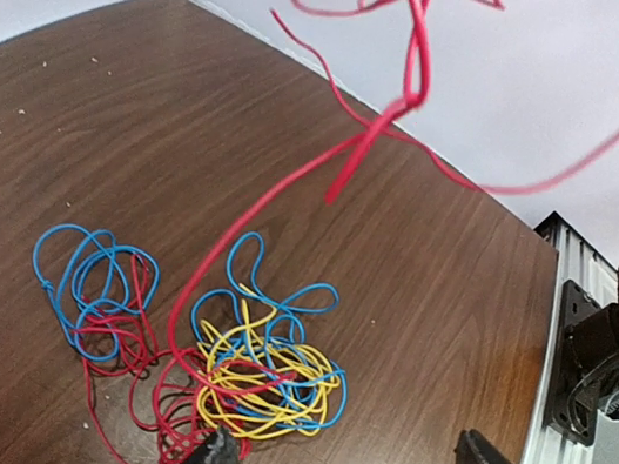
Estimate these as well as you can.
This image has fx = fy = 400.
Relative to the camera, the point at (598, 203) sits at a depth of 43.8 centimetres.
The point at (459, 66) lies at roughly 44.7 centimetres from the camera.
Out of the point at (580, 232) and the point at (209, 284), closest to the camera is the point at (209, 284).
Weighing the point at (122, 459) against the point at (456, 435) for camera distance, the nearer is the point at (122, 459).
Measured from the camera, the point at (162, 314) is 24.4 centimetres away.
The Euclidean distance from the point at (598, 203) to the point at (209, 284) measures 49.9 centimetres.
